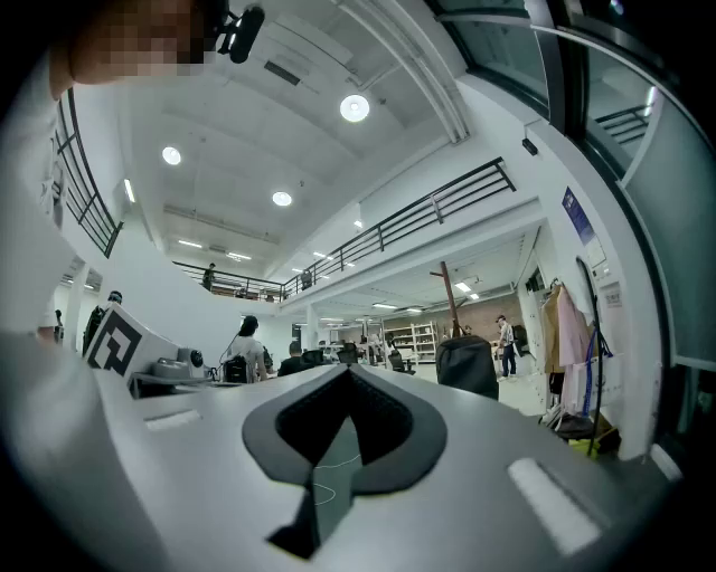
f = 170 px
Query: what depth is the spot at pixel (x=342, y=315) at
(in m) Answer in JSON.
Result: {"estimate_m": 6.090}
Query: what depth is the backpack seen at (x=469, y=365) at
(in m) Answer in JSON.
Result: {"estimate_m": 0.696}
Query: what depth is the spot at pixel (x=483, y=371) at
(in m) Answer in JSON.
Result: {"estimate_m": 0.646}
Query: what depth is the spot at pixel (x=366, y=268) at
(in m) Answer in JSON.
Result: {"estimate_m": 3.528}
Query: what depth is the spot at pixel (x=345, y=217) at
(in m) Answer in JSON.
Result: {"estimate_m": 5.305}
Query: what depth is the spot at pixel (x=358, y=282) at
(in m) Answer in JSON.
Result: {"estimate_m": 3.744}
